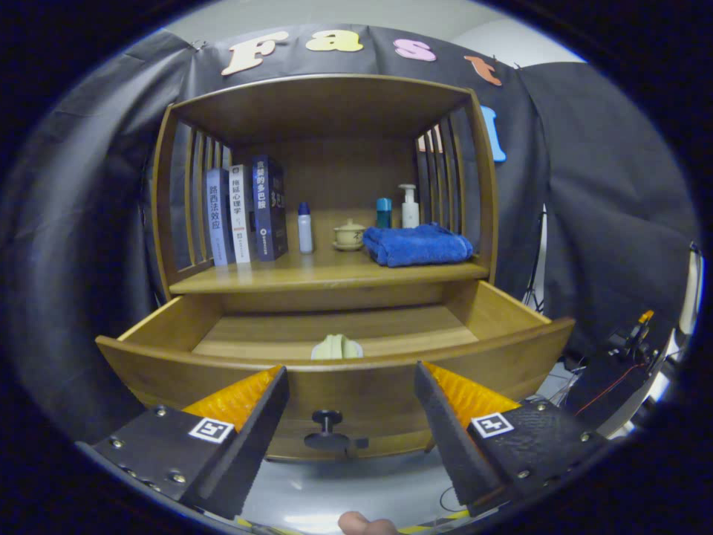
Does the photo show a small teal bottle? Write 1 for yes and 0 for no. -> 1
How much distance lies between the surface at (337,230) and the surface at (148,310), point to point? -> Approximately 65.5cm.
